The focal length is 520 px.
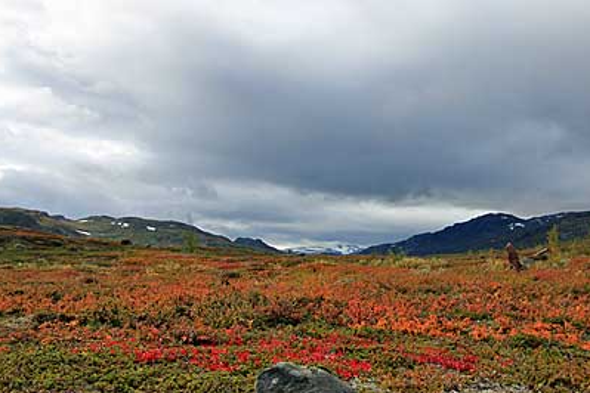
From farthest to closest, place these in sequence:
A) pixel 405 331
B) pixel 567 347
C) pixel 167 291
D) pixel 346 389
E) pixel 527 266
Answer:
pixel 527 266 > pixel 167 291 > pixel 405 331 > pixel 567 347 > pixel 346 389

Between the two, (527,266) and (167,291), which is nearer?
(167,291)

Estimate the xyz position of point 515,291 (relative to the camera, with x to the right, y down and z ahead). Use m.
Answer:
(12.38, 5.39, 28.43)

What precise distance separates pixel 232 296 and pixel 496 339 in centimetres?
1317

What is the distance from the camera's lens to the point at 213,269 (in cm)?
4982

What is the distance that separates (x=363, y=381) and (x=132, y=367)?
6.15 m

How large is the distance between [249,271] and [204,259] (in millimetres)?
19341

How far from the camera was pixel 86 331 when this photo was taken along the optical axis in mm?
20058

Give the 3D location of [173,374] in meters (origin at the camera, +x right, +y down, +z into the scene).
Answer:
(-3.05, 4.54, 13.78)

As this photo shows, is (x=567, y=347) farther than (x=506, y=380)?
Yes

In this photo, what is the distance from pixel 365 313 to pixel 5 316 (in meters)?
15.5

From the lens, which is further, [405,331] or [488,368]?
[405,331]

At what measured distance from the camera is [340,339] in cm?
1892

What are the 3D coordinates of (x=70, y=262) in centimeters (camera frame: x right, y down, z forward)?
(-2368, 697, 5799)

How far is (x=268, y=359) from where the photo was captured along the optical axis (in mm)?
15406

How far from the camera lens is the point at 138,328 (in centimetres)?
2092

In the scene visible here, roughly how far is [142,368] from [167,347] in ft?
10.5

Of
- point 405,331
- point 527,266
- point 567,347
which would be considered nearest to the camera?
point 567,347

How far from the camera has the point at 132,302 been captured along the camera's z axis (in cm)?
2548

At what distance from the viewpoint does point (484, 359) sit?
15.7 metres

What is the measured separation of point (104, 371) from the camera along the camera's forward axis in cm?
1396

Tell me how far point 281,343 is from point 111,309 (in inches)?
371

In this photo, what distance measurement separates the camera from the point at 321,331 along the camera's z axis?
20301 millimetres
